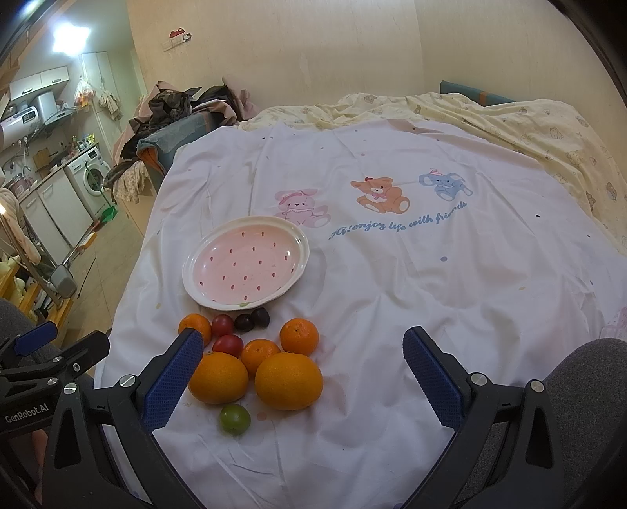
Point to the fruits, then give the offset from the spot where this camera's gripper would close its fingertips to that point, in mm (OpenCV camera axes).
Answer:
(251,360), offset (-56, 67, 102)

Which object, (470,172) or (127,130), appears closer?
(470,172)

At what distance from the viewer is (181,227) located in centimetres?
44.6

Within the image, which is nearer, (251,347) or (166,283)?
(251,347)

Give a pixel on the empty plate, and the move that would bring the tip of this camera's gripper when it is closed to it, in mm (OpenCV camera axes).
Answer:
[188,270], offset (-182, -21, 219)

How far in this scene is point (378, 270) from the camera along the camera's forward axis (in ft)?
1.050

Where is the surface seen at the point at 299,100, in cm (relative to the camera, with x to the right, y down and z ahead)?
(-3.0, -110.2, 139.8)

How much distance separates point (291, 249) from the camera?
379 mm

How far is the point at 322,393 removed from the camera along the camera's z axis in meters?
0.208

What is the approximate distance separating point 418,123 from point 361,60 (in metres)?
0.984

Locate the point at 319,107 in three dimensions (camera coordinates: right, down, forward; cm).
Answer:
(7.5, -76.1, 102.5)

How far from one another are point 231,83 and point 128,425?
64.97 inches

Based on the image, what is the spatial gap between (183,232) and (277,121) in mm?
685

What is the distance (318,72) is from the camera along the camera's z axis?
1.273 meters

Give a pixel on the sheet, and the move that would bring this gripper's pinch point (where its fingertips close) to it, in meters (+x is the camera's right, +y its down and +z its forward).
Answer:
(392, 294), offset (0.110, 0.005, 0.159)

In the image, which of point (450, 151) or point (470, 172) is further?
point (450, 151)

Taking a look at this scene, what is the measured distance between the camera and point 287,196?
19.57 inches

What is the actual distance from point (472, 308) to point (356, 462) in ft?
0.721

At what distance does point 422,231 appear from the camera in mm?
361

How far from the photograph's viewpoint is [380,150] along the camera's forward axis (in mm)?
603
